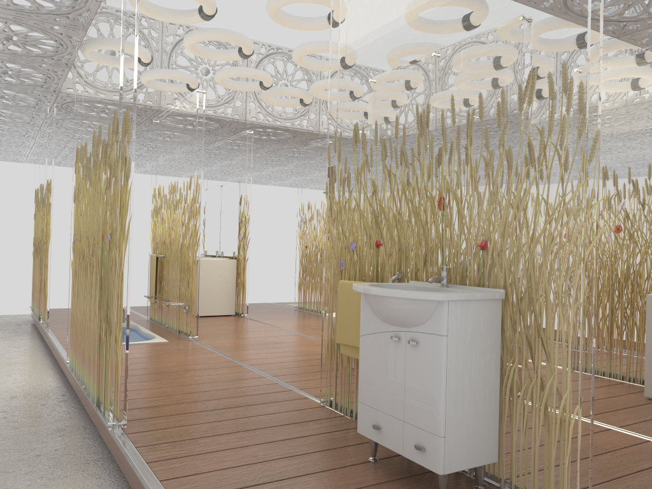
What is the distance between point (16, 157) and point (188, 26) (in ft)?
22.1

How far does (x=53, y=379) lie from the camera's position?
4.69 m

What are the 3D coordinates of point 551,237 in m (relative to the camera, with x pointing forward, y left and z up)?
(2.13, -0.85, 0.03)

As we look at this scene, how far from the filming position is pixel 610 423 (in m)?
3.33

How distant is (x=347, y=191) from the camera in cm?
334

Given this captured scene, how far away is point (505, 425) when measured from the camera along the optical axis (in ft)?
7.52

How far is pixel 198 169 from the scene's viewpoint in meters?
5.95

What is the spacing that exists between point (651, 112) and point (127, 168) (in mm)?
3828

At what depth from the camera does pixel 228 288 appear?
796 cm

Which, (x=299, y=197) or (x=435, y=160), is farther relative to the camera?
(x=299, y=197)

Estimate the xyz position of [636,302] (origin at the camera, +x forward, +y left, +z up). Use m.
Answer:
(4.37, -2.40, -0.45)

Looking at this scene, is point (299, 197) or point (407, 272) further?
point (299, 197)

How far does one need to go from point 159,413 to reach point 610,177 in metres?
3.84

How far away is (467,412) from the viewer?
2.23 m

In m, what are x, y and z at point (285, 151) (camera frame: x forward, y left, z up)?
(10.60, 0.76, 1.74)

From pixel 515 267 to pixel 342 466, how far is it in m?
1.18

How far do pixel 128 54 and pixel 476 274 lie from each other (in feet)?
7.24

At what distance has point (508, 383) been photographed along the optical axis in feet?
7.49

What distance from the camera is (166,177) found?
22.1ft

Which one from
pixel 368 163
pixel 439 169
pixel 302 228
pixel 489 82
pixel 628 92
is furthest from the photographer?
pixel 302 228

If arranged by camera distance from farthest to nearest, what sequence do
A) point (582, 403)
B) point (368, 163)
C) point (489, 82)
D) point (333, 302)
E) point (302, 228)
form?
point (302, 228) > point (333, 302) > point (368, 163) > point (489, 82) > point (582, 403)

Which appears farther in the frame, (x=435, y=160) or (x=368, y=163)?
(x=368, y=163)

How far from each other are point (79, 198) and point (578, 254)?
3.42 m
